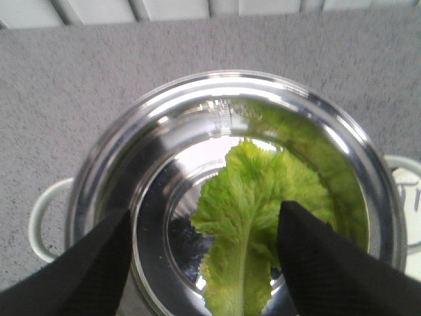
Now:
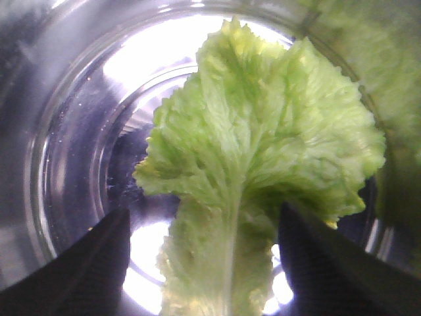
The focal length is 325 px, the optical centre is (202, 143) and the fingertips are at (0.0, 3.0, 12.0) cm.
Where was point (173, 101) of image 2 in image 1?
[212, 181]
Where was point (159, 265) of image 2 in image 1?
[202, 273]
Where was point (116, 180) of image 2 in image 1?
[178, 227]
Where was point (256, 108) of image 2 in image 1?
[258, 184]
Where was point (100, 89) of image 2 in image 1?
[171, 176]
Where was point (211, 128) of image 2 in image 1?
[233, 195]
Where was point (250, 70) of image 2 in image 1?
[255, 165]
